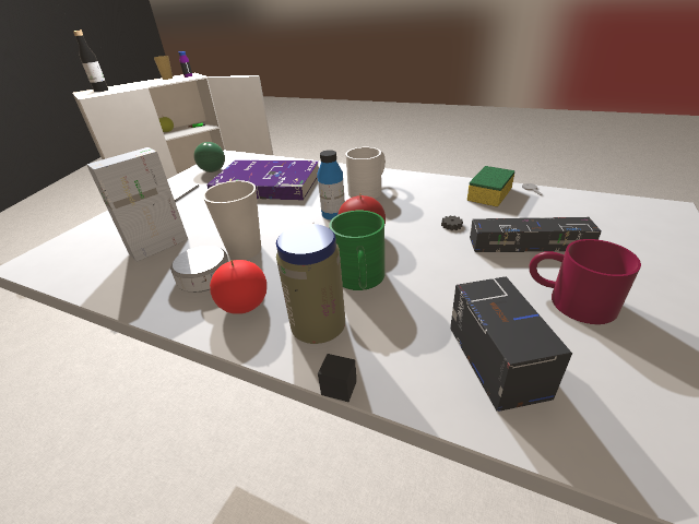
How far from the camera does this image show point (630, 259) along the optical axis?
47.7 centimetres

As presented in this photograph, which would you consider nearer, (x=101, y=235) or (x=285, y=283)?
(x=285, y=283)

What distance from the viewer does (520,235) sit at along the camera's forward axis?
0.605 metres

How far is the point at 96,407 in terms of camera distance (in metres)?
1.491

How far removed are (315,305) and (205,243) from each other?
1.152 ft

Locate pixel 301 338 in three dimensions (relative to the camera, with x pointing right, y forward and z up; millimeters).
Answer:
(-59, 481, -96)

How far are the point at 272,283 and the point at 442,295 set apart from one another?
0.841 ft

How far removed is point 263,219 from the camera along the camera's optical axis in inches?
30.08

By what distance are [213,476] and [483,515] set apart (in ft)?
2.752

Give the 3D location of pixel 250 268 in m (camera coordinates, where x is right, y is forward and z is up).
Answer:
(-0.133, 0.519, -0.008)

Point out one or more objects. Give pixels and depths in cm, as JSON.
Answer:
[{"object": "box", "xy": [530, 234], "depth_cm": 60.2}, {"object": "mug", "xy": [587, 286], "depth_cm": 46.3}, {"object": "jar", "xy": [311, 282], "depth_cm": 42.4}]

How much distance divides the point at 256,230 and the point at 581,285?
0.475 metres

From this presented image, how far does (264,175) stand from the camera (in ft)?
2.865

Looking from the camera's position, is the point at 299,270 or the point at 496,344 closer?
the point at 496,344

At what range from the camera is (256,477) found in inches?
48.77

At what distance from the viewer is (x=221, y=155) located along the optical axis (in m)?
0.958

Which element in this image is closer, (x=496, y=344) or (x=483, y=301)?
(x=496, y=344)

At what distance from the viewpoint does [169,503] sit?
3.903 ft
